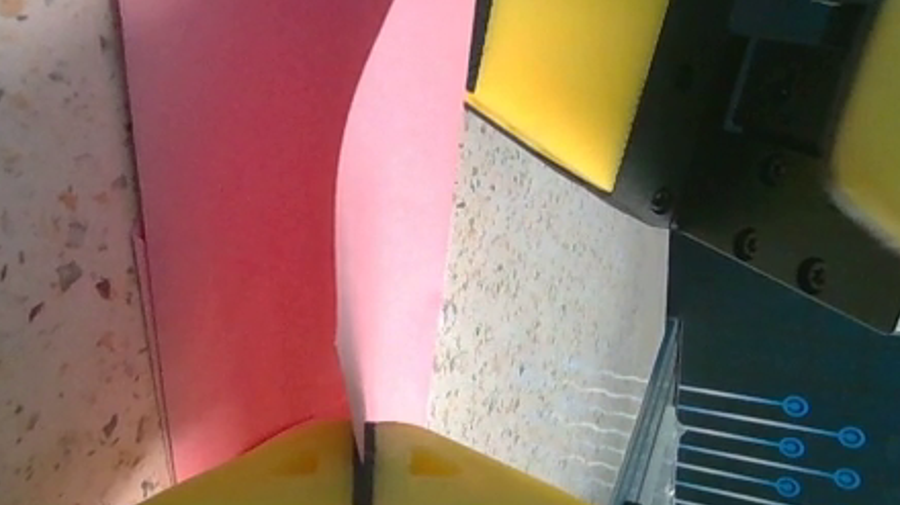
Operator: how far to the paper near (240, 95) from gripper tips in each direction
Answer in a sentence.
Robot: It needs 0.7 in left, 1.3 in up and 1.3 in forward.
